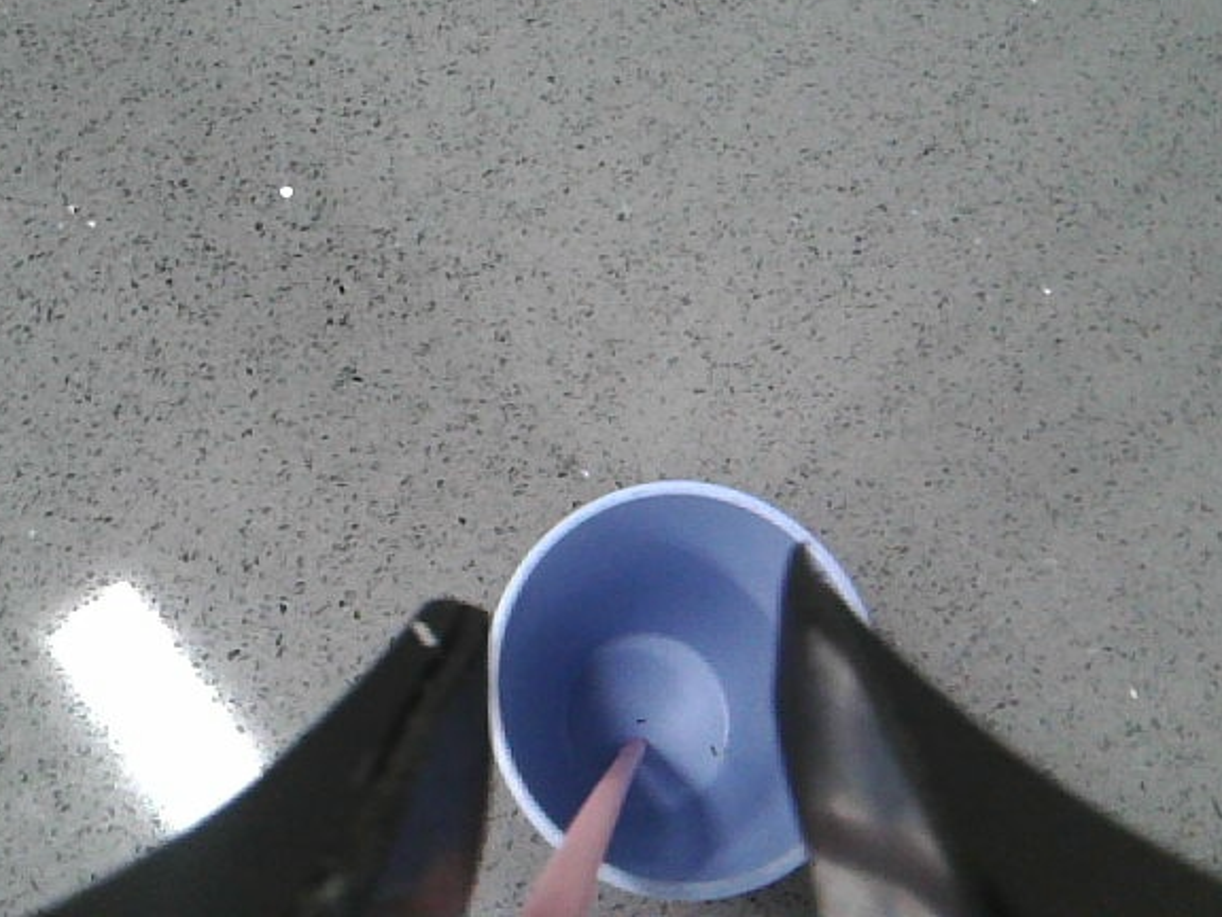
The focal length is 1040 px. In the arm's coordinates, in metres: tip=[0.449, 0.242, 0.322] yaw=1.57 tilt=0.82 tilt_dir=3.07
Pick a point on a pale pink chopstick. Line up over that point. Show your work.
Pale pink chopstick: pixel (565, 886)
Where the gripper would land: (597, 771)
Error right in the image ≈ -0.007 m
Error up in the image ≈ -0.021 m
Image right, in the arm's axes = (cos(yaw), sin(yaw)) = (cos(1.57), sin(1.57)) = (0.001, 1.000)
Image up, in the arm's axes = (-sin(yaw), cos(yaw)) = (-1.000, 0.001)
Move = error right × image right + error up × image up = -0.007 × (0.001, 1.000) + (-0.021) × (-1.000, 0.001) = (0.021, -0.007) m
Goal = tip + move = (0.449, 0.242) + (0.021, -0.007) = (0.470, 0.235) m
Distance to move = √(0.021² + (-0.007)²) = 0.022 m
Lined up to begin with (within 0.02 m)? 0.022 ≥ 0.02, so no
